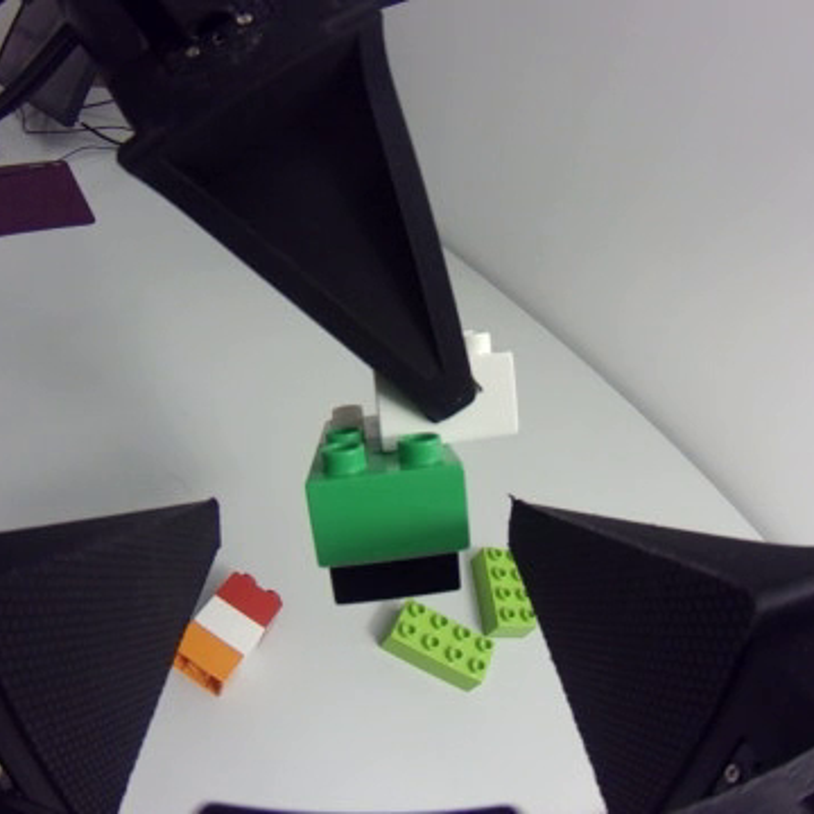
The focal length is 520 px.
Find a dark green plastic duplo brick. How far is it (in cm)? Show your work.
Position in the image: (383, 496)
Edge pixels: (309, 500), (464, 484)
Apparent span = √((464 − 309)² + (500 − 484)²) = 156 px
Physical span ≈ 3.1 cm
Depth = focal length × physical span ÷ apparent span = 520 × 3.1 ÷ 156 = 10.3 cm
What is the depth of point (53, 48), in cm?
10.1
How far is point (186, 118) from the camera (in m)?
0.068
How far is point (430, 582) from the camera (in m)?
0.112
